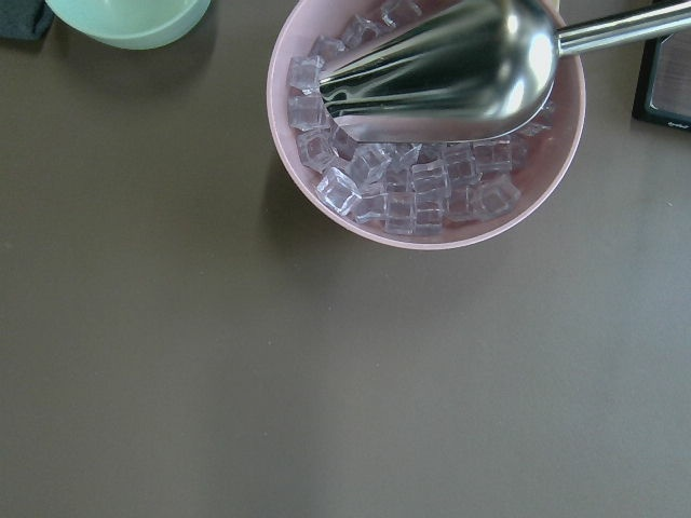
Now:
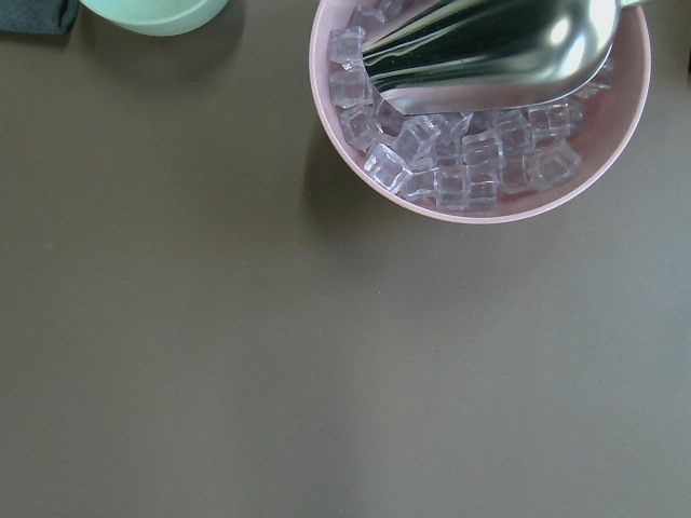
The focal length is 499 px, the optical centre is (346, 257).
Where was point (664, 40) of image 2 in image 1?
[611, 85]
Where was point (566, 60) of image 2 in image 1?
[508, 101]
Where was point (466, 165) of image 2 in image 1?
[415, 192]
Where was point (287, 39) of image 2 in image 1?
[256, 60]
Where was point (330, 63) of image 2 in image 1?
[290, 87]
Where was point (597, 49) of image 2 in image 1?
[536, 92]
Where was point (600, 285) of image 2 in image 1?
[541, 313]
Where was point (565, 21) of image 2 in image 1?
[506, 65]
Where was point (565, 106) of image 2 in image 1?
[507, 143]
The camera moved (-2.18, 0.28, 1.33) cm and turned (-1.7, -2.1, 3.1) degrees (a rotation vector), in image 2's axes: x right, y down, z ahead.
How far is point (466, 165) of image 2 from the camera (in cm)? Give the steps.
Match in image 1: (415, 192)
Lens distortion: small
Without the rotation = (415, 192) rotated by (1.7, 2.1, -3.1) degrees = (430, 172)
Parallax in x = 430 - 466 = -36 px
Pixels from centre = 430 - 346 = 84 px
Depth = (focal length * move right - pixels from centre * move ahead) / parallax = (499 * (-2.18) - 84 * 1.33) / (-36) = (-1087.82 - 111.72) / (-36) = -1199.54 / (-36) = 33.3 cm
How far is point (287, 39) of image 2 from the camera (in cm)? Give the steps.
Match in image 1: (256, 60)
Lens distortion: small
Without the rotation = (256, 60) rotated by (1.7, 2.1, -3.1) degrees = (263, 49)
Parallax in x = 263 - 287 = -24 px
Pixels from centre = 263 - 346 = -83 px
Depth = (focal length * move right - pixels from centre * move ahead) / parallax = (499 * (-2.18) - (-83) * 1.33) / (-24) = (-1087.82 - (-110.39)) / (-24) = -977.43 / (-24) = 40.7 cm
